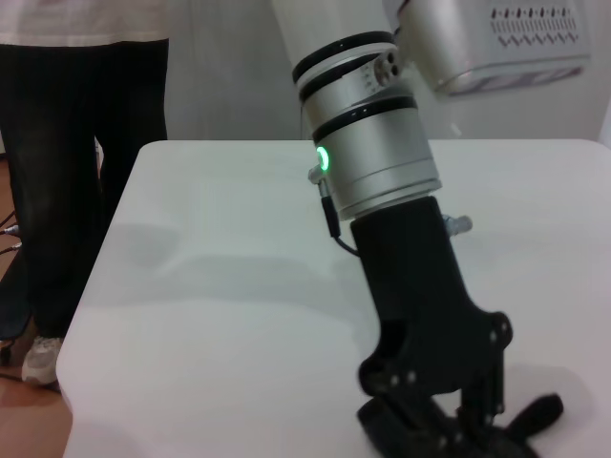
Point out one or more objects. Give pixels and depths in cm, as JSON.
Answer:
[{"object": "cloth", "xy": [520, 424], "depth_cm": 36.2}]

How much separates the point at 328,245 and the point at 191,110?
1.18 metres

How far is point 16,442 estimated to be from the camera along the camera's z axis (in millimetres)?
1150

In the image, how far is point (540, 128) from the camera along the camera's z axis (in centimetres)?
110.2

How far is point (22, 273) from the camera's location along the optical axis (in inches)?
56.53

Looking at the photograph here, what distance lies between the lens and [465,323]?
293 millimetres

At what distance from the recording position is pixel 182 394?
1.233 feet

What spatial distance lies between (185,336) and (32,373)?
97.2cm

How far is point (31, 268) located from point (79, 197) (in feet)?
0.61

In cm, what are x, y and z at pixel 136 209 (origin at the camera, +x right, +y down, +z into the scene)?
(-17.2, -2.1, 56.8)

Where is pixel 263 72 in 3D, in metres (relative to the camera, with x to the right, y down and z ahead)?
(-0.135, -0.445, 1.624)

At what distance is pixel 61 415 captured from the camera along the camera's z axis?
1.21 meters

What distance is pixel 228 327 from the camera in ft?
1.41

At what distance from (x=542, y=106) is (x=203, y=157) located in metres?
0.71

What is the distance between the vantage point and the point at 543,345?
0.43m

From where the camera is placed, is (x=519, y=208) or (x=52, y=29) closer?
(x=519, y=208)

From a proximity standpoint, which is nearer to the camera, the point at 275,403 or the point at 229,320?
the point at 275,403

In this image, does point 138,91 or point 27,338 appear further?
point 27,338
